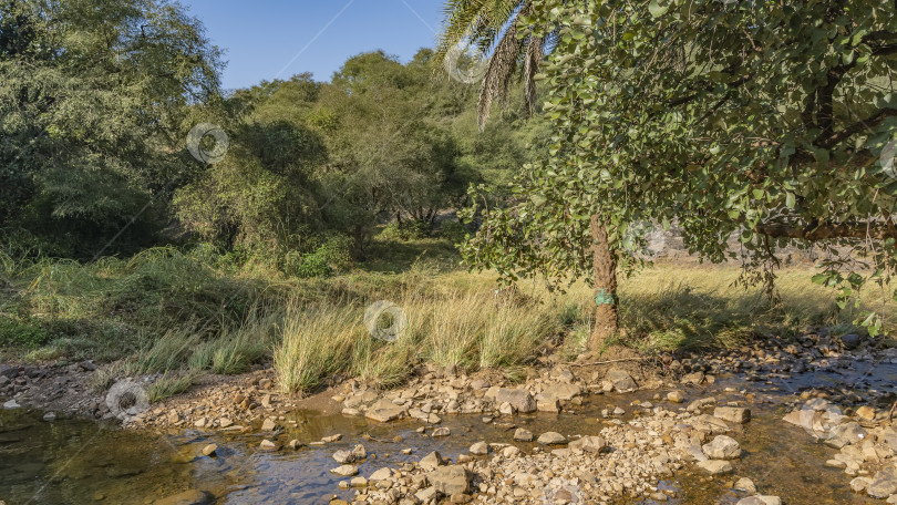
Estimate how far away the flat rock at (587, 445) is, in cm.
487.1
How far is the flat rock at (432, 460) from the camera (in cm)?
466.8
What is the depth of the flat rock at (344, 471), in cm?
462.5
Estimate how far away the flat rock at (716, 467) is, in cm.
444.1
